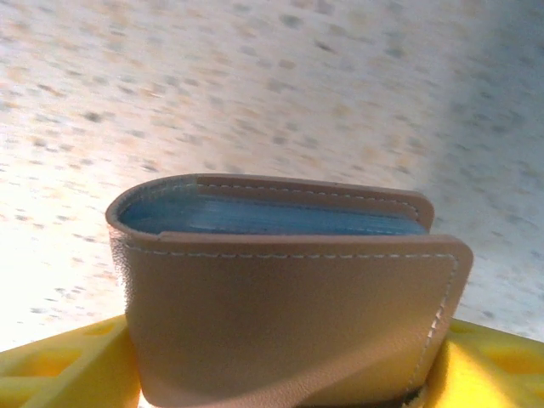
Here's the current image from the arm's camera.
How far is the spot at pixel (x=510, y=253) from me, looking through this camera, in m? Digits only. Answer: 0.118
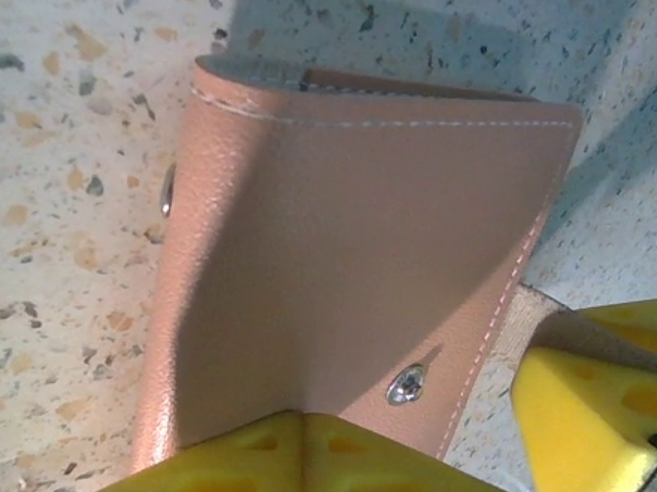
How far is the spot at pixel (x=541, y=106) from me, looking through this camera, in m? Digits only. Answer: 0.099
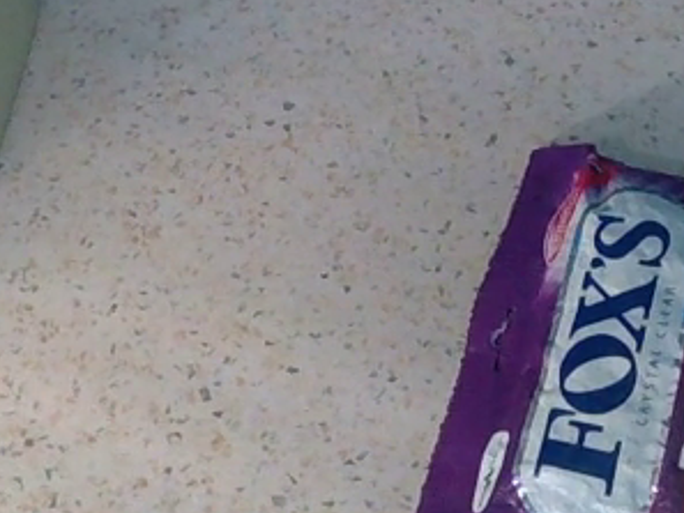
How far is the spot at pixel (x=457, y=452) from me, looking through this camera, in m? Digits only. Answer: 0.259
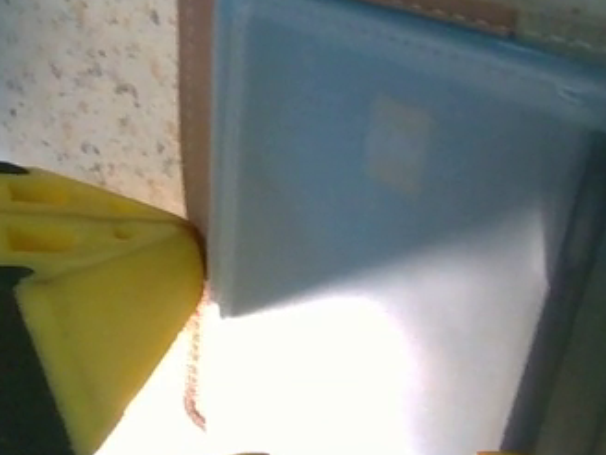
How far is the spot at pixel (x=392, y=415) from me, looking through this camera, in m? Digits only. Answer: 0.103
